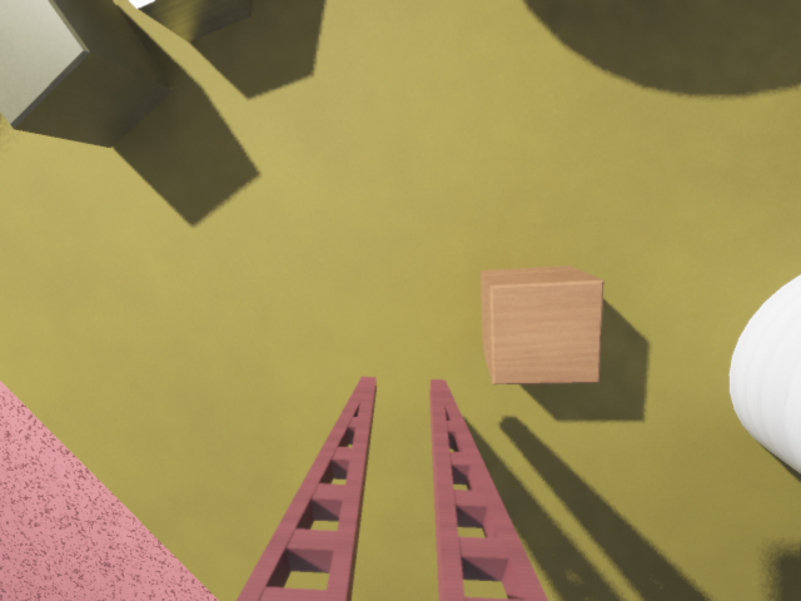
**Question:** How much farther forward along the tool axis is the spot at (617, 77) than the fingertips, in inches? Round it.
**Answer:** 2in

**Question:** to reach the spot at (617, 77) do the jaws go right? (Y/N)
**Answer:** Y

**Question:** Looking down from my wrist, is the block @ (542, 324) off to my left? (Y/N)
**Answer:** N

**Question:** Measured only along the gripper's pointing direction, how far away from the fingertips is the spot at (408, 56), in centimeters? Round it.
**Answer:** 5cm

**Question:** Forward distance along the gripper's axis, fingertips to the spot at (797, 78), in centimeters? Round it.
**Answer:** 4cm

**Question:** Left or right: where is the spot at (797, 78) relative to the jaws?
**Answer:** right

